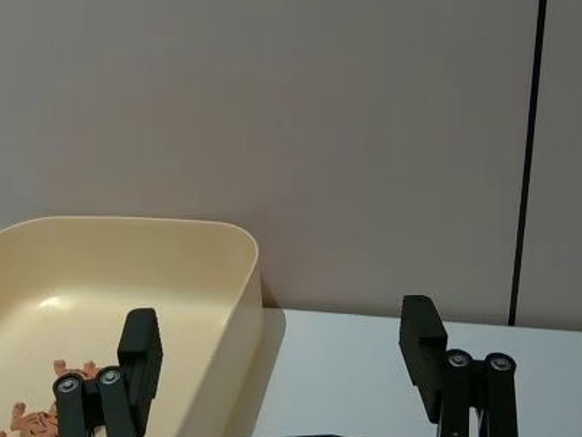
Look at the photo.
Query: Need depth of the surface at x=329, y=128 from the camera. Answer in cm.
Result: 39.0 centimeters
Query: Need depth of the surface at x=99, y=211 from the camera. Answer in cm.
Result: 47.0 centimeters
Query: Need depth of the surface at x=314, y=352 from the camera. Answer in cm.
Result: 43.3 centimeters
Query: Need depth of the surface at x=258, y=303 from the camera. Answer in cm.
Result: 42.0 centimeters
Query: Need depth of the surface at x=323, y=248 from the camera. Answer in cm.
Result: 44.7 centimeters
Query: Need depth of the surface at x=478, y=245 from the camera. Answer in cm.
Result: 41.9 centimeters
